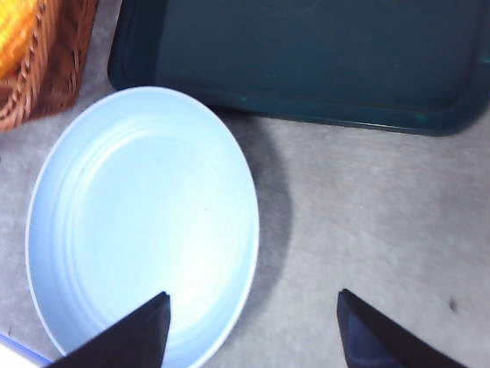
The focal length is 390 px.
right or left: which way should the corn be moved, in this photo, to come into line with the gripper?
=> Right.
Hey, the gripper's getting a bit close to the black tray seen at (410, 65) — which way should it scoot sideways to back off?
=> Left.
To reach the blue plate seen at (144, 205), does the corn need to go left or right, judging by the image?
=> Right.
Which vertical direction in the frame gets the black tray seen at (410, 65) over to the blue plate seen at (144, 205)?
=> Down.
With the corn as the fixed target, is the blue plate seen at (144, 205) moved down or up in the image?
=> Up.
